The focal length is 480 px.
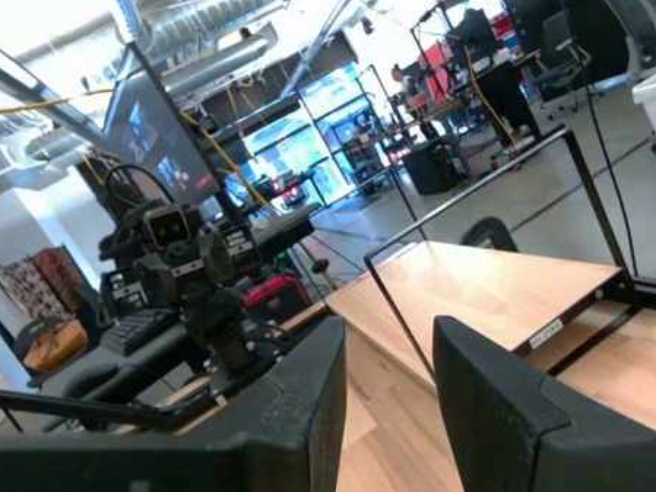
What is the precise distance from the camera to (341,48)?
4.60m

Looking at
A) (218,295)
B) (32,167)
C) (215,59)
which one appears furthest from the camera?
(215,59)

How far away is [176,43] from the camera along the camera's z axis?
3.93 meters

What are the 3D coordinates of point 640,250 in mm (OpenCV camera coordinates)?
(1391, 20, 2016)

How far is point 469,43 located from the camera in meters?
3.79

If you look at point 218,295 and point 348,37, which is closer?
point 218,295

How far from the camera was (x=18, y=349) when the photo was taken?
314.5 centimetres

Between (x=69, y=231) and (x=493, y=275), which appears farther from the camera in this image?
(x=69, y=231)

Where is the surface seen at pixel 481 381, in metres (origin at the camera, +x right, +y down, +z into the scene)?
(0.025, 0.022, 0.076)

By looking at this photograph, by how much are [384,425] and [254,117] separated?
14.223 ft

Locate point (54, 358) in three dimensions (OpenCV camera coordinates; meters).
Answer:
(-1.735, 0.718, 3.059)

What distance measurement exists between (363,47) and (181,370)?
415.0 cm

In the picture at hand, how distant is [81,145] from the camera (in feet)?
13.90

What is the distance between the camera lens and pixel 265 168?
14.956 feet

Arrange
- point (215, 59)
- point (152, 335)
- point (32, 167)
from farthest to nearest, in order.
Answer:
point (215, 59) → point (32, 167) → point (152, 335)

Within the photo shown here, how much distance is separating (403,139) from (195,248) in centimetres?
393.4

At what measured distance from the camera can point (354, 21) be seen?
4458mm

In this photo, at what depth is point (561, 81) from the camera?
4103 mm

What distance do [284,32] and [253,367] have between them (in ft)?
14.53

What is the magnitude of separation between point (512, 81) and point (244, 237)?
3901 mm

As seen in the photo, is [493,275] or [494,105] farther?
[494,105]

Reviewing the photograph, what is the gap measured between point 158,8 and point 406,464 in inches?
155.76

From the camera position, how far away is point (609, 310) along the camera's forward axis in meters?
0.42
